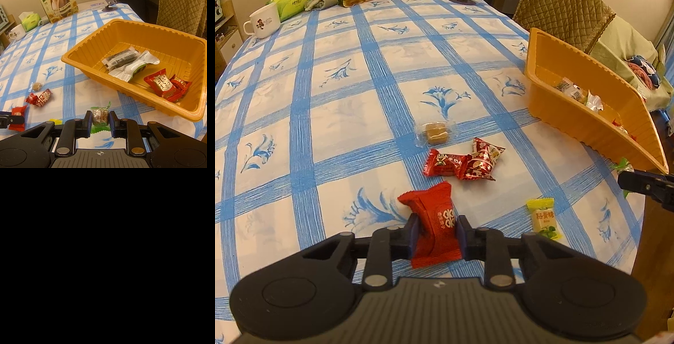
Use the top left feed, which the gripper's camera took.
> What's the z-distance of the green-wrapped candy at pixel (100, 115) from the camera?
About 5.2 in.
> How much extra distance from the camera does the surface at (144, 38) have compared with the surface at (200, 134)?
About 4.6 in.
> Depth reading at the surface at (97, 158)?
About 2.1 in.
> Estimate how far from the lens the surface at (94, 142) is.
About 7.7 in.
